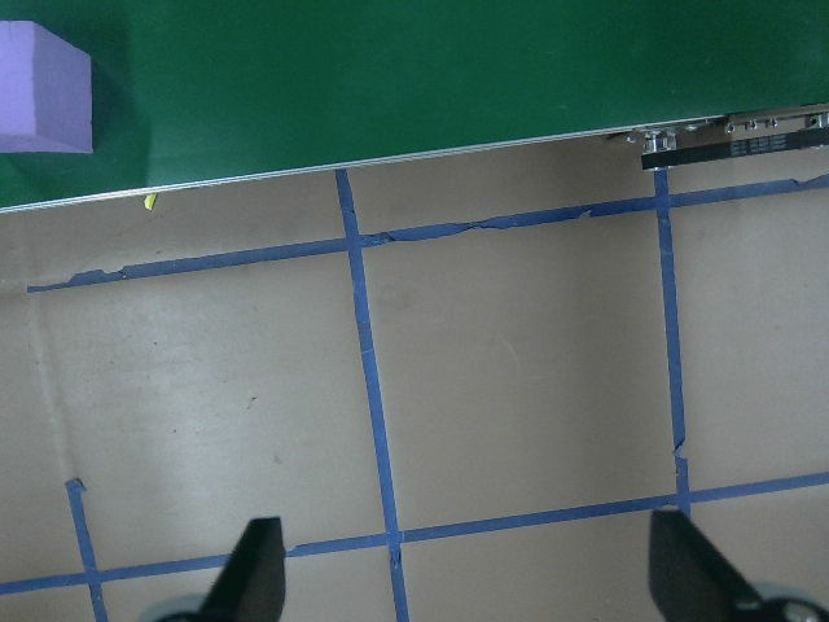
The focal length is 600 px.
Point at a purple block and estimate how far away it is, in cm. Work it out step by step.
Location: (45, 90)
Edges: (46, 30), (46, 152)
Span in the image = 152 - 30 = 122 px
Actual span ~ 6.5 cm
Distance from the camera = focal length * actual span / span in the image = 600 * 6.5 / 122 = 32.0 cm
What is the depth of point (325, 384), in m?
0.47
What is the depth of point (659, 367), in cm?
47.5
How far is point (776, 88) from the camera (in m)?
0.38
